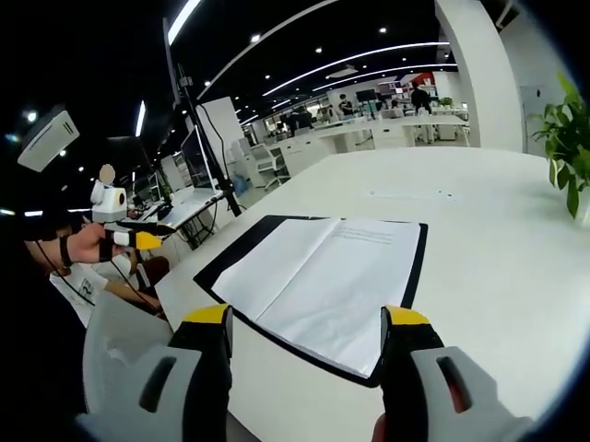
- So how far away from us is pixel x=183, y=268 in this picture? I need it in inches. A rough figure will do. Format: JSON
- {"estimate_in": 20}
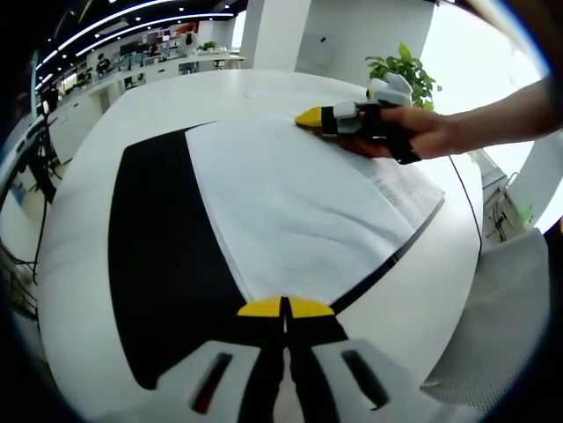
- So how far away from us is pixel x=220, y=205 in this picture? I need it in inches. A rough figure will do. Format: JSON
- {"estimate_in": 6}
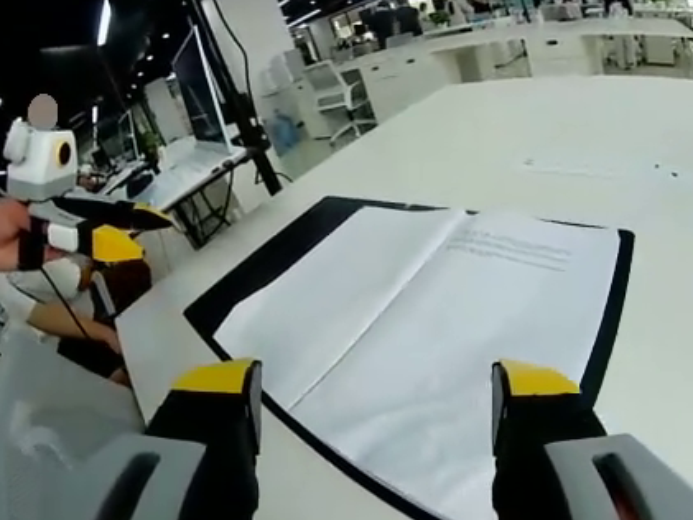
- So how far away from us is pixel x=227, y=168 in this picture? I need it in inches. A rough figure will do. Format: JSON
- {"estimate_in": 23}
